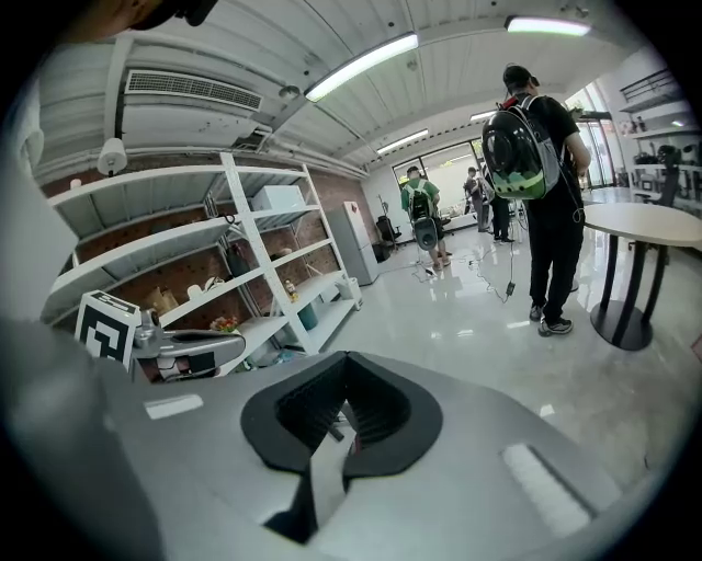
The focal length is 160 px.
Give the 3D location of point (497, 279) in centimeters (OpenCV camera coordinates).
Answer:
(166.4, 1.8, 152.5)

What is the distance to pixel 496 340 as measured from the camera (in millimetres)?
915

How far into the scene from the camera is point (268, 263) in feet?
3.803

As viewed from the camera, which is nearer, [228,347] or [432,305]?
[228,347]

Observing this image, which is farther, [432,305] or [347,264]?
[347,264]

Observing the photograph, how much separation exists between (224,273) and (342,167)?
345.0 cm

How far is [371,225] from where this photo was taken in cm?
512.3

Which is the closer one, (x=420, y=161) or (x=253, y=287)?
(x=253, y=287)

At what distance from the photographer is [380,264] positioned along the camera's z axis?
13.159ft

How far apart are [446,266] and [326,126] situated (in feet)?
10.149

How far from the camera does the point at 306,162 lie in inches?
99.68

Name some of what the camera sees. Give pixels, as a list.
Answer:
- backpack (544, 187)

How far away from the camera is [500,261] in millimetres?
1848

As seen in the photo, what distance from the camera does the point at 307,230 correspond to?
8.457 feet

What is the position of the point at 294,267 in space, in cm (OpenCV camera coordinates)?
(-76.8, -14.3, 220.3)

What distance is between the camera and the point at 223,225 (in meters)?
0.909

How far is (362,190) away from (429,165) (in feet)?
7.262

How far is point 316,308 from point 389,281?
1.319 metres
